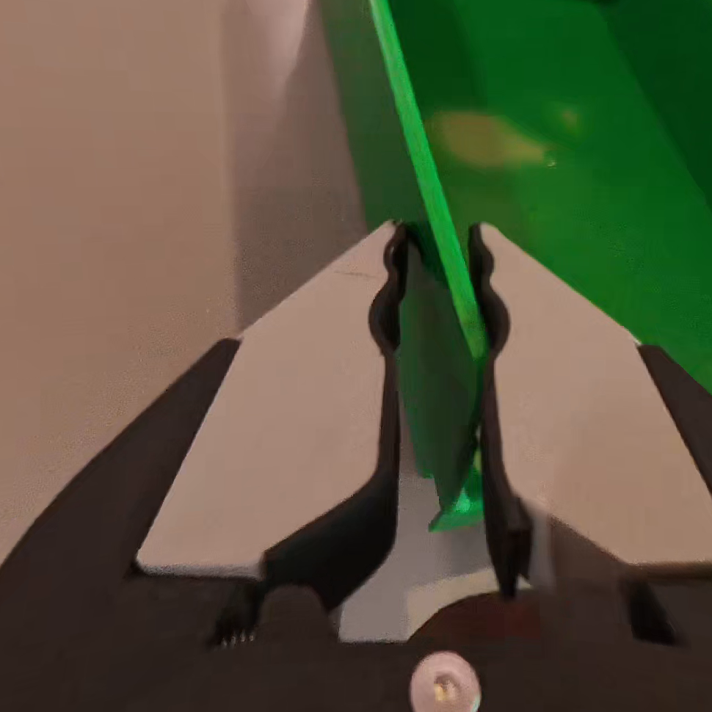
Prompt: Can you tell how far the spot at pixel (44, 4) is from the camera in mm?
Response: around 259 millimetres

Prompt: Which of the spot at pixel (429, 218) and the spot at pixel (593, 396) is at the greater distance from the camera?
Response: the spot at pixel (429, 218)

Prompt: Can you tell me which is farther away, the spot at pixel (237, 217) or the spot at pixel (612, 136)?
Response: the spot at pixel (612, 136)

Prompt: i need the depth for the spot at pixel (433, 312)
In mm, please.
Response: around 131 millimetres

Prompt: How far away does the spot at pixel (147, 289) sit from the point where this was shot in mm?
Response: around 211 millimetres

